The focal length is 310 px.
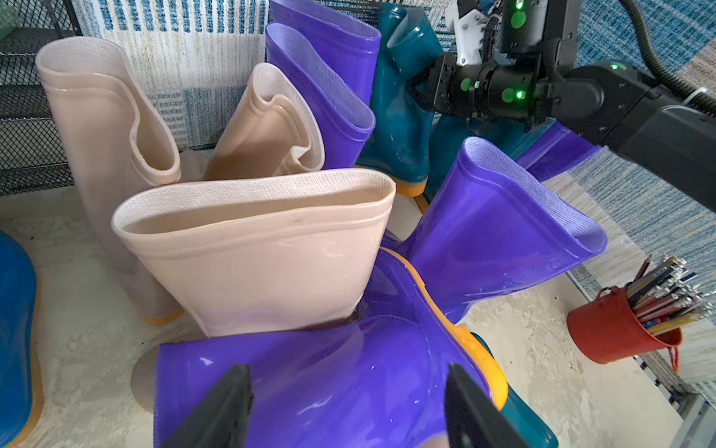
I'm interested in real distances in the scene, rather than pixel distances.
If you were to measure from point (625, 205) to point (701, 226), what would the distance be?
0.358 ft

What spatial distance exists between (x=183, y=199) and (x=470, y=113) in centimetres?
36.2

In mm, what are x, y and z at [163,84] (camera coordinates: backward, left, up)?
(-443, 288, 194)

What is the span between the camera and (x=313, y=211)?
18.7 cm

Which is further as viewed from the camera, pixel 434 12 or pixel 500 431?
pixel 434 12

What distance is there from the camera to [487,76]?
0.38m

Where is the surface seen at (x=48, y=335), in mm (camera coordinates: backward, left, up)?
(-348, 348, -117)

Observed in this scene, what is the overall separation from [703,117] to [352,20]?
0.32 meters

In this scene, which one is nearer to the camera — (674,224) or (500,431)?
(500,431)

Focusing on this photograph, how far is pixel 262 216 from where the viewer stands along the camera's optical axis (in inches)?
7.13

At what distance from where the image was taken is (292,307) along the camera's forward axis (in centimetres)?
25.1

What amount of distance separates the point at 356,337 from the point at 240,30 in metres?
0.43

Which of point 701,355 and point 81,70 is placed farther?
point 701,355

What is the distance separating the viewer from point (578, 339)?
0.59m

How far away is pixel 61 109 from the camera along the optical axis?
0.23m

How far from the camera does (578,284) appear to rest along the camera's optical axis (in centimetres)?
68.0

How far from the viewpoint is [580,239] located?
0.29 meters

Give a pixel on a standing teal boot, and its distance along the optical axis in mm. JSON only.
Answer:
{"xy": [396, 127], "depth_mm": 503}
